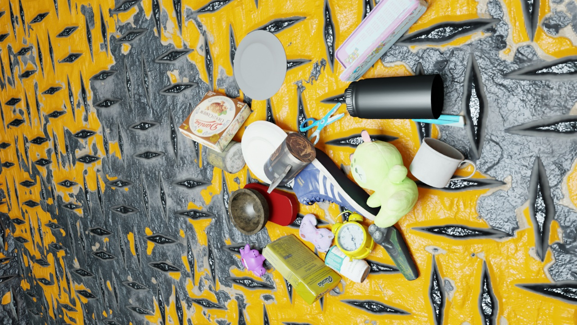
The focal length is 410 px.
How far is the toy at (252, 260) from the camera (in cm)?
116.6
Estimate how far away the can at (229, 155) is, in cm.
113.8
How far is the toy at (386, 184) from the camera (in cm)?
86.1
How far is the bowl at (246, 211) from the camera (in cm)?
107.7
